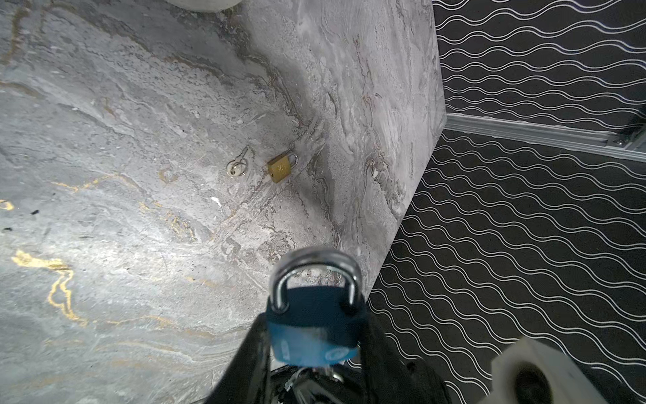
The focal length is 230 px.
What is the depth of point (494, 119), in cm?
66.7
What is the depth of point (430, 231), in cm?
68.9
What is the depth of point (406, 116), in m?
0.496
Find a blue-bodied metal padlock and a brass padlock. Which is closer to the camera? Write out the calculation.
Blue-bodied metal padlock: pixel (317, 317), depth ≈ 8.1 cm
Brass padlock: pixel (279, 166), depth ≈ 26.6 cm
Comparison: 8.1 < 26.6
Answer: blue-bodied metal padlock
